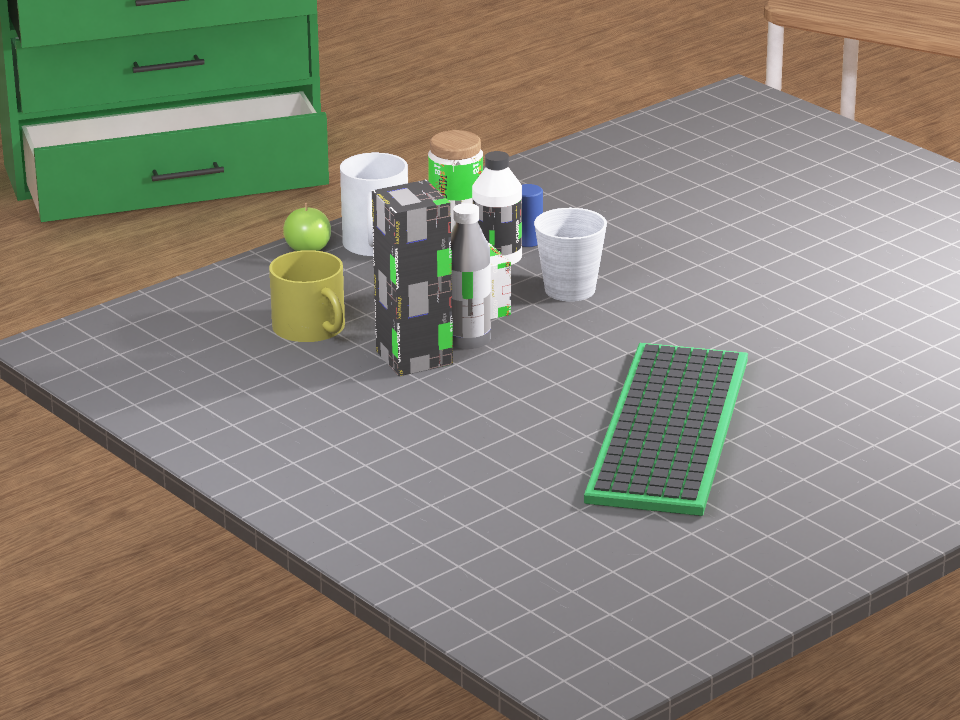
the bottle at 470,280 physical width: 0.04 m
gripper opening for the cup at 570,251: 0.07 m
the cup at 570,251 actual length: 0.12 m
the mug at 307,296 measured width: 0.09 m
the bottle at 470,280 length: 0.18 m
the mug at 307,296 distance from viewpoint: 3.38 m
